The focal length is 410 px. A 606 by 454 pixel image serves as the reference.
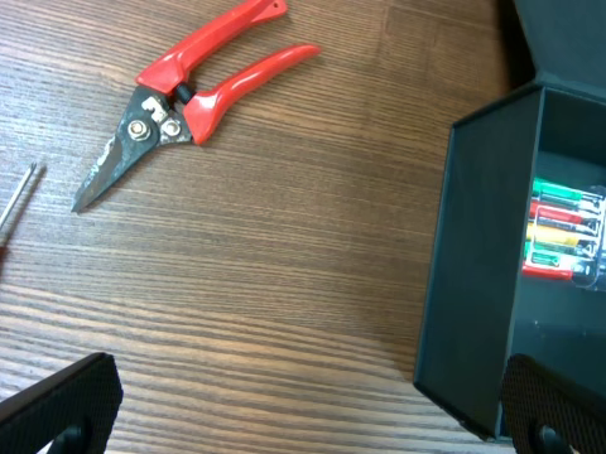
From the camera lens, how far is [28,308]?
231 mm

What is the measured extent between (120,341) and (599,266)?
0.33m

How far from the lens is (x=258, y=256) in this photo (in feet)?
0.83

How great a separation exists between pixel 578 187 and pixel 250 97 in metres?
0.24

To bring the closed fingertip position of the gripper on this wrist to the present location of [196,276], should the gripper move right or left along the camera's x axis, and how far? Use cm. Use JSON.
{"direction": "left", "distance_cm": 6.5}

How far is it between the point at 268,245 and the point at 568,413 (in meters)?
0.20

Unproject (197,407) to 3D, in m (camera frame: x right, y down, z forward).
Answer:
(-0.063, 0.108, 0.246)

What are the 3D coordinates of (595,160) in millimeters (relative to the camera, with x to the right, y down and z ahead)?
(212, -48, 289)

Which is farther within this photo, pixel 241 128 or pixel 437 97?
pixel 437 97

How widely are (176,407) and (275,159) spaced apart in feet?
0.53

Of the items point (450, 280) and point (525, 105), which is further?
point (450, 280)

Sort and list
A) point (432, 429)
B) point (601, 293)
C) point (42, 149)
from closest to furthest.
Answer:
point (42, 149)
point (432, 429)
point (601, 293)

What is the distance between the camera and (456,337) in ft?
0.77

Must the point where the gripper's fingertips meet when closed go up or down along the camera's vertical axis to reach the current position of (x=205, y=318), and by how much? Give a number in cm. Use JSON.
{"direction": "down", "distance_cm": 2.1}

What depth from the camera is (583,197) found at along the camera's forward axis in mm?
289

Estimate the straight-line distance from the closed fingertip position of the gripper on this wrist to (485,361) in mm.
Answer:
147

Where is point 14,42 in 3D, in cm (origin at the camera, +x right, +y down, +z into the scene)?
(-16.2, -10.4, 23.3)

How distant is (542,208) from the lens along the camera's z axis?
11.00 inches

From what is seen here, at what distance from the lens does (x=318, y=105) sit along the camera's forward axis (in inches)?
10.38

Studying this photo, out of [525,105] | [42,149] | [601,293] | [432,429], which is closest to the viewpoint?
[525,105]

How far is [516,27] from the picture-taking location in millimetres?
291

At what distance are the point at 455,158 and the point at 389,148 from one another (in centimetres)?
4.5

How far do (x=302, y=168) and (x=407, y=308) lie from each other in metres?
0.12

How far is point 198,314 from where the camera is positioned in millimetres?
247

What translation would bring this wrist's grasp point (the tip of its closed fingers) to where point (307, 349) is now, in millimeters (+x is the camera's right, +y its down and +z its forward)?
(1, 44, 163)

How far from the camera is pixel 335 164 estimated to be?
26.4 cm

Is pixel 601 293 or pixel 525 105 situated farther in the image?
pixel 601 293
